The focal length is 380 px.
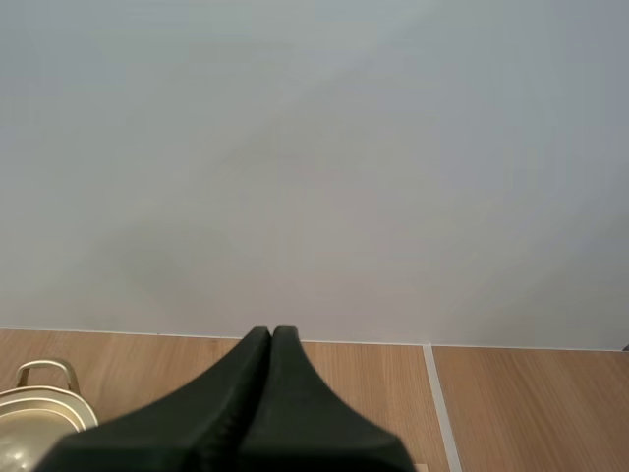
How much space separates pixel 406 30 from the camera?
0.243 metres

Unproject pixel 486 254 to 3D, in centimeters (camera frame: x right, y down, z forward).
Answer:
(16.9, 1.4, 38.0)

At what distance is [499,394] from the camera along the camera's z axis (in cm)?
44.3

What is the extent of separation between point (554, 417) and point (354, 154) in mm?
375

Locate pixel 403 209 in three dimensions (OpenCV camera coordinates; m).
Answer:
(0.078, -0.027, 0.343)

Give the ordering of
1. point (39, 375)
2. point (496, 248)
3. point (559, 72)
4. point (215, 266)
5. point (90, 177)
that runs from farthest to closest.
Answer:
1. point (39, 375)
2. point (215, 266)
3. point (496, 248)
4. point (90, 177)
5. point (559, 72)

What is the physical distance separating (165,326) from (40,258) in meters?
0.160

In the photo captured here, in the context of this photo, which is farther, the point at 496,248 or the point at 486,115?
the point at 496,248

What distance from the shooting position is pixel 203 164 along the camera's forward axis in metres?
0.317

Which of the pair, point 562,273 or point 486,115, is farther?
point 562,273

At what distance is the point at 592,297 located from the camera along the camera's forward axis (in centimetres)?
42.2

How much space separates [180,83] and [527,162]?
0.902 ft

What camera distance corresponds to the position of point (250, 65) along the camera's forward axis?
26.1cm

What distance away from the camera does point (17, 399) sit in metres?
0.350

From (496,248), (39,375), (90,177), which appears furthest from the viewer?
(39,375)

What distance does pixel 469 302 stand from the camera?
433 mm

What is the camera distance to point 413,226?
0.357 metres

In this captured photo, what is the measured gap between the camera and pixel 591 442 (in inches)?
15.81

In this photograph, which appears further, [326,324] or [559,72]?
[326,324]

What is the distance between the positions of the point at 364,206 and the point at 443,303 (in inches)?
6.81

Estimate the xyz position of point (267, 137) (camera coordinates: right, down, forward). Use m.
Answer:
(-0.038, -0.080, 0.298)

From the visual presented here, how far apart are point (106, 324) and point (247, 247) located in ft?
0.815

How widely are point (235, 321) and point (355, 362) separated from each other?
0.158m
